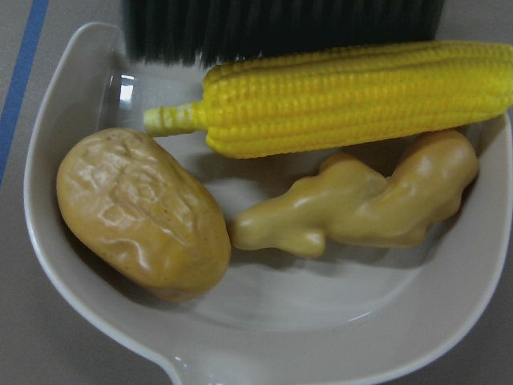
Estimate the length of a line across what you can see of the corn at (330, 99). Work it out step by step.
Real size ≈ 4.6 cm
Opposite edges: (324, 50), (336, 146)
Size in pixels = sqrt((336 - 324)^2 + (146 - 50)^2) = 97 px
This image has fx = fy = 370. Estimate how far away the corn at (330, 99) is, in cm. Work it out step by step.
Depth = focal length * real size / size in pixels = 370 * 4.6 / 97 = 17.5 cm
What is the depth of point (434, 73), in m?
0.172
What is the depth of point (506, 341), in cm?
19.8
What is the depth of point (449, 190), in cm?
18.2
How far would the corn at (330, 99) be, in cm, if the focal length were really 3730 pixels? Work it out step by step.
Depth = focal length * real size / size in pixels = 3730 * 4.6 / 97 = 176.9 cm
